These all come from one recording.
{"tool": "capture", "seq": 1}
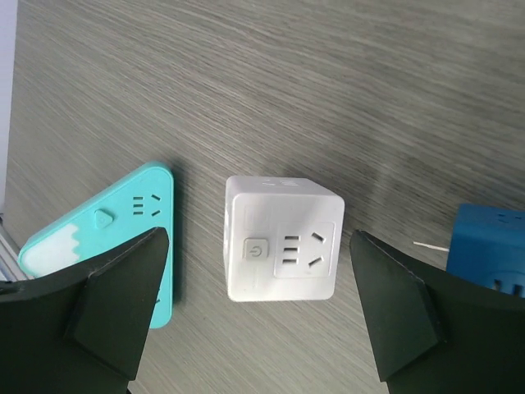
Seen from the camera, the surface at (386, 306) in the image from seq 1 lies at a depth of 105 millimetres.
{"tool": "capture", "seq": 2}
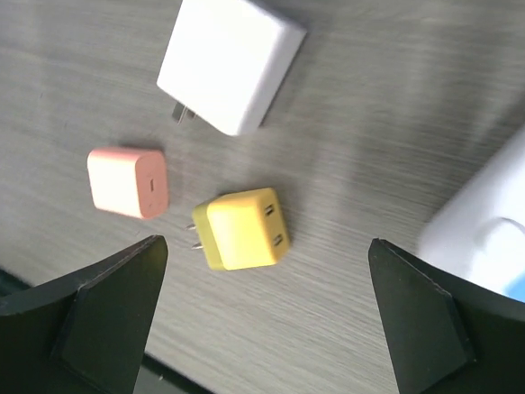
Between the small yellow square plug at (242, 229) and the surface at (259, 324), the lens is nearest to the small yellow square plug at (242, 229).
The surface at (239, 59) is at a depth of 158 millimetres.
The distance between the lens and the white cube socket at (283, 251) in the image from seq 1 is 165 millimetres.
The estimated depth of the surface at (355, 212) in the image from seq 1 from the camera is 209 millimetres.
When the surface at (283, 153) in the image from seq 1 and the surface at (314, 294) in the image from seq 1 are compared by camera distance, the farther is the surface at (283, 153) in the image from seq 1.
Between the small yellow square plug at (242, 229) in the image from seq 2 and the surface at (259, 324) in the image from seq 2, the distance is 86 millimetres.
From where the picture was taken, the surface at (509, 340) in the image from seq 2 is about 60 millimetres away.
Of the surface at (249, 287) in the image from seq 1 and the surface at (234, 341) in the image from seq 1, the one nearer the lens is the surface at (249, 287) in the image from seq 1.
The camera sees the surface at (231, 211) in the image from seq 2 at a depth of 189 millimetres.
